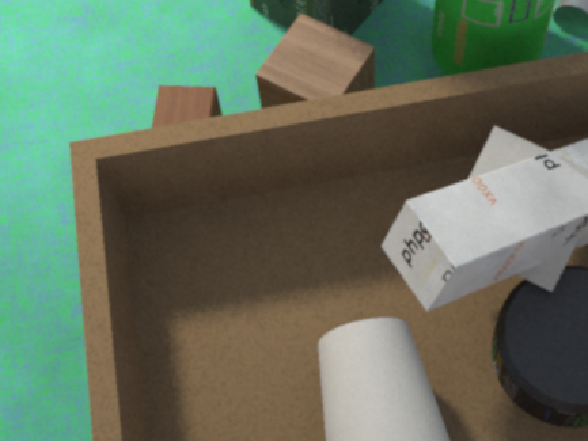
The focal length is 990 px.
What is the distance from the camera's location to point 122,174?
0.570m

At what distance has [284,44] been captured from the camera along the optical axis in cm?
60.6

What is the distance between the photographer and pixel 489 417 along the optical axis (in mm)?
543

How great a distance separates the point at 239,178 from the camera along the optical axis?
1.956 feet

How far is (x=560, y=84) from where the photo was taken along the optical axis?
0.563m

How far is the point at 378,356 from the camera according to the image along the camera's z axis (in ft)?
1.635

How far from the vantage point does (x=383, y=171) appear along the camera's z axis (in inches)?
24.32

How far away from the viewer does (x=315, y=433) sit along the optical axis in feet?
1.793

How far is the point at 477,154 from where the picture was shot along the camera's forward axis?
61.8cm
